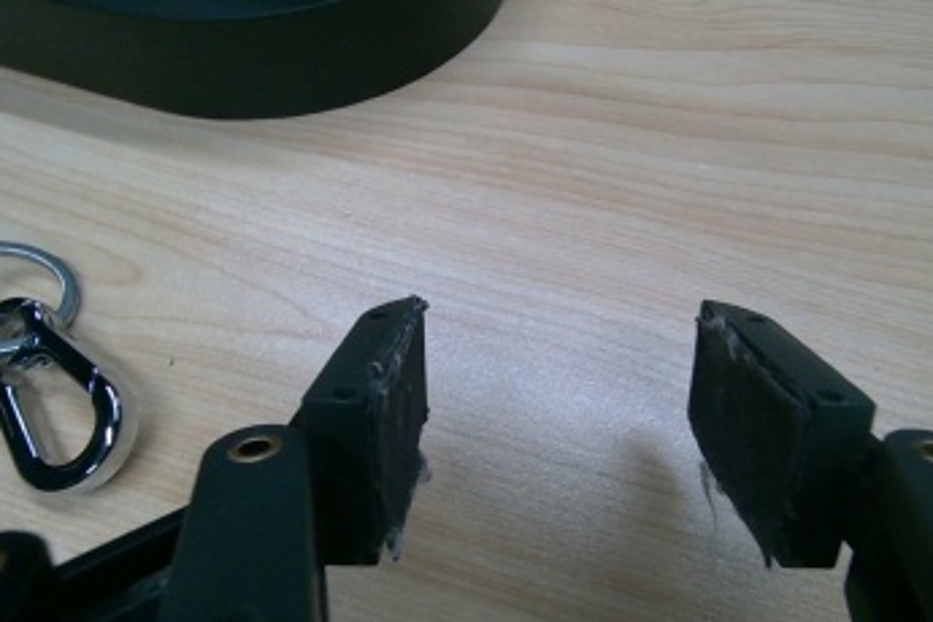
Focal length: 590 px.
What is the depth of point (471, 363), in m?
0.125
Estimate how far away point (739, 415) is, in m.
0.083
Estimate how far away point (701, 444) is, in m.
0.113
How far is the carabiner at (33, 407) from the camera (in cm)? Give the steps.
Physical size: about 2.1 cm
Opposite edges: (3, 434), (89, 359)
Apparent size = sqrt((89 - 3)^2 + (434 - 359)^2) = 114 px
Distance = focal length * physical size / apparent size = 590 * 2.1 / 114 = 10.9 cm
